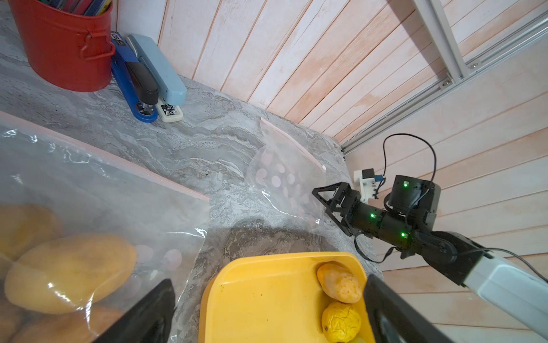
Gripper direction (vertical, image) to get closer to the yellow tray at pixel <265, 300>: down.
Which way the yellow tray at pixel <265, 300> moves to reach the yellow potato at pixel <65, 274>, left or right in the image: left.
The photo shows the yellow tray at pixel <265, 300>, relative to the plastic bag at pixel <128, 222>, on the right.
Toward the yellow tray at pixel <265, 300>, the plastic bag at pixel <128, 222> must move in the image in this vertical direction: down.
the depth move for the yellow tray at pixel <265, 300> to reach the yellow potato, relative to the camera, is closer
